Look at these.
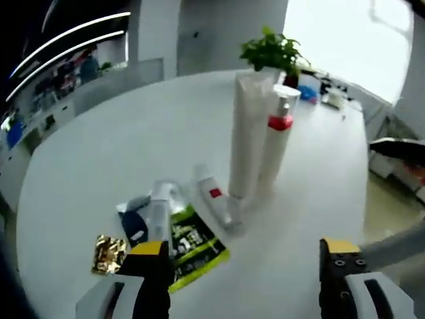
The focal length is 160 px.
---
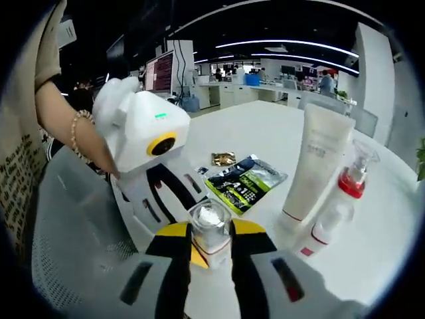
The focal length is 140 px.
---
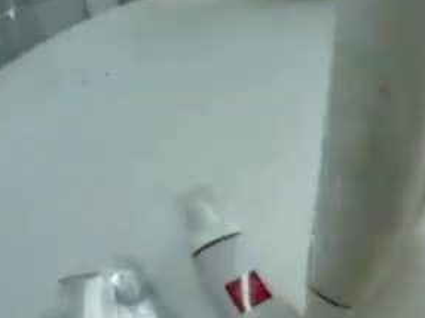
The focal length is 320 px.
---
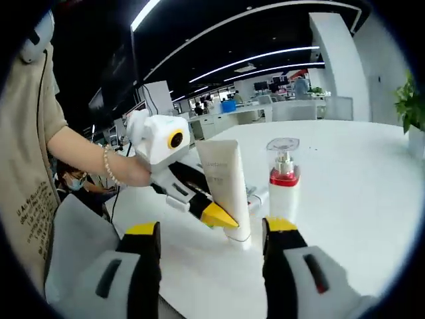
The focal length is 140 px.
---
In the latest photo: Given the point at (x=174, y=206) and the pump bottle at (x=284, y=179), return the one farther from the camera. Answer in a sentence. The point at (x=174, y=206) is further away.
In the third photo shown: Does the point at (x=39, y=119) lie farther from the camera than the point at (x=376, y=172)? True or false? true
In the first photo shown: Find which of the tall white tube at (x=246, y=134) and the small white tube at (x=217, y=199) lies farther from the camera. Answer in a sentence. The small white tube is further away.
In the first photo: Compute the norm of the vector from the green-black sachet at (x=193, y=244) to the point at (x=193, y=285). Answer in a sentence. They're about 0.054 meters apart.
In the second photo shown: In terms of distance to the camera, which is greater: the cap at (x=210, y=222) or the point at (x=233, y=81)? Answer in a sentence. That's the point at (x=233, y=81).
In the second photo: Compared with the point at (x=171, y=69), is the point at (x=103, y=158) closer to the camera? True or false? true
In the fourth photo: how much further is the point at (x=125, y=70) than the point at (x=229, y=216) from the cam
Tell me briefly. Around 0.307 meters, I think.
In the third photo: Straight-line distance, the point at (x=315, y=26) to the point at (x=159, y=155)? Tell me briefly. About 0.364 meters.
